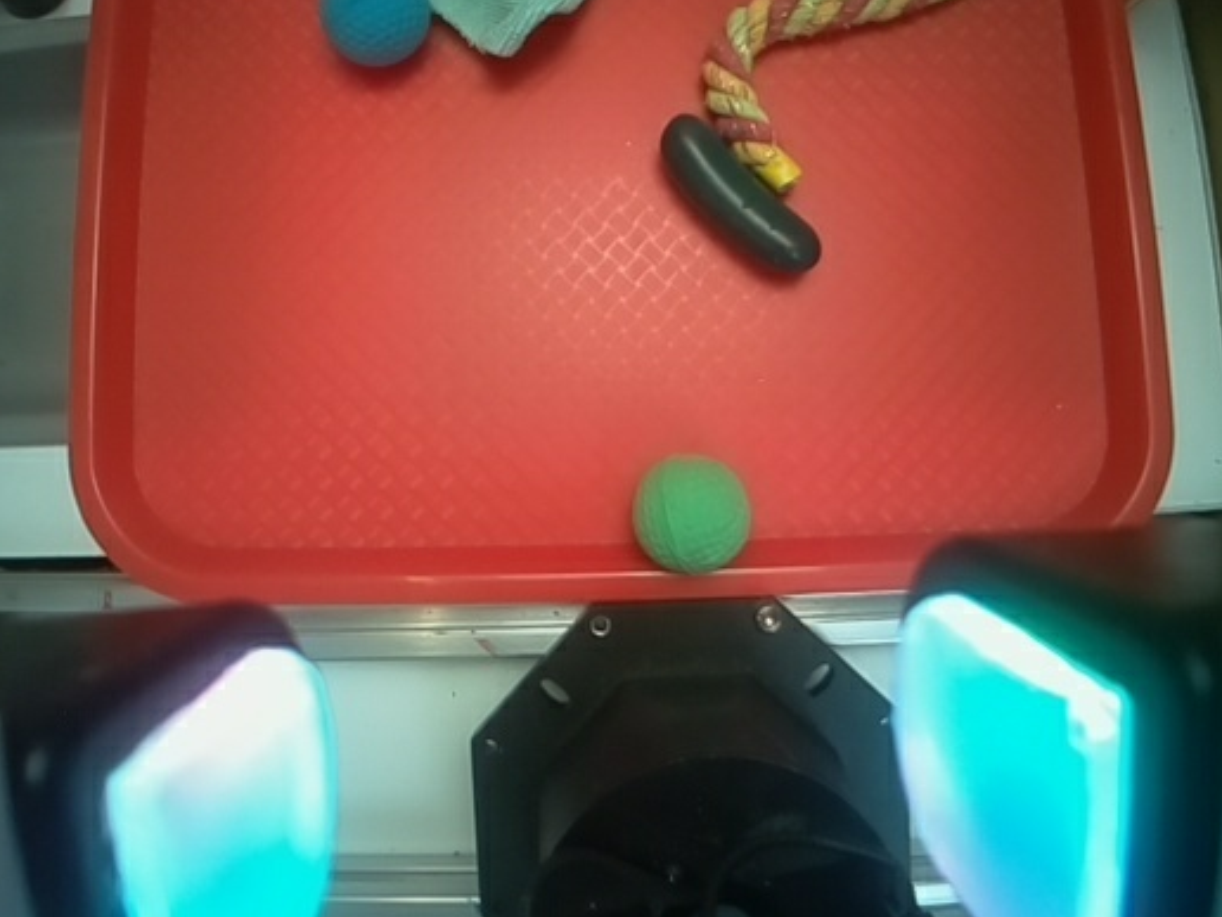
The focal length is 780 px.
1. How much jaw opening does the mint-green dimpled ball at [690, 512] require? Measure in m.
The mint-green dimpled ball at [690, 512]: about 0.039 m.
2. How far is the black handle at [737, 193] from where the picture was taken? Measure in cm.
27.5 cm from the camera.
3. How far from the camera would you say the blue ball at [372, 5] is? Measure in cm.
Its depth is about 26.4 cm.
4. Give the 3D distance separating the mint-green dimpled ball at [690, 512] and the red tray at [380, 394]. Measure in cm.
Estimated: 12.3 cm.
